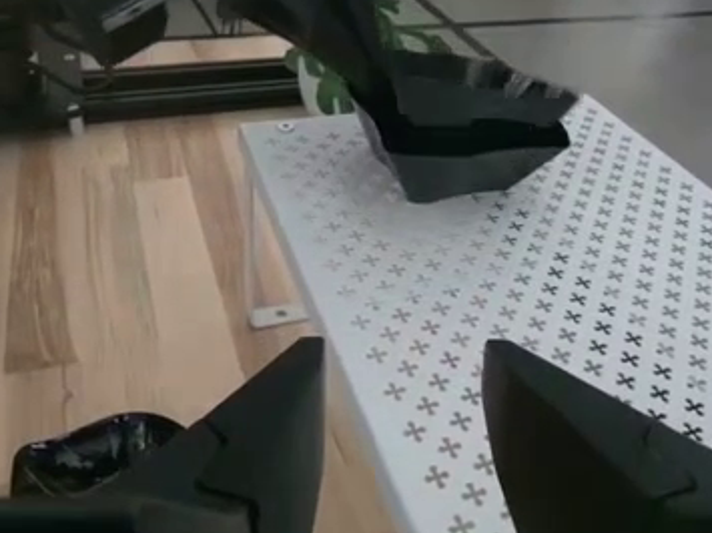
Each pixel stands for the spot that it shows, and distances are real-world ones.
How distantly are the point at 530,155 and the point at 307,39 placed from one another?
0.356ft

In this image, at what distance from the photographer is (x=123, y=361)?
386 millimetres

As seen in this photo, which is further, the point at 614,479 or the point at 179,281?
the point at 179,281

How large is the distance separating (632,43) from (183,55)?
3.089 metres

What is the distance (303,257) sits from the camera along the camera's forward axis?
0.260 metres

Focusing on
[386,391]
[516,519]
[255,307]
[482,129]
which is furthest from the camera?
[255,307]

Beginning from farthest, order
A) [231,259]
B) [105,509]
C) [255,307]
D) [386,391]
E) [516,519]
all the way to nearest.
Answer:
[231,259] → [255,307] → [386,391] → [516,519] → [105,509]

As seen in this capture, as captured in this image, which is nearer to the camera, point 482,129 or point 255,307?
point 482,129

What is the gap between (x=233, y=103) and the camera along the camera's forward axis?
630mm

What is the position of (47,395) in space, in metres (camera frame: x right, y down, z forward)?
(-0.173, 0.072, 0.362)

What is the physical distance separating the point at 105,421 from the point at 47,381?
0.228 feet

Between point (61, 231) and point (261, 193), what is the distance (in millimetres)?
240

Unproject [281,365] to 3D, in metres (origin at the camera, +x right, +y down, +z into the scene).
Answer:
(-0.011, 0.014, 0.094)

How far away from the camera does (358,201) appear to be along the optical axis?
29.5 cm

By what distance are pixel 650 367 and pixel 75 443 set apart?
0.257 m

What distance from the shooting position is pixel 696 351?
243 mm

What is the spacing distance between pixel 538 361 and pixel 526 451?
0.049ft

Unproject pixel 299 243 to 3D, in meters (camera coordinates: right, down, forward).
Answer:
(-0.023, -0.010, 0.267)

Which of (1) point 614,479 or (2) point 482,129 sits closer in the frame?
(1) point 614,479

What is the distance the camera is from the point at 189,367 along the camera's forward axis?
38.7 centimetres

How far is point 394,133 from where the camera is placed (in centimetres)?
28.7

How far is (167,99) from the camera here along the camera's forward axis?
605 millimetres

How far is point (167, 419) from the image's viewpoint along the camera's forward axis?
0.330 metres
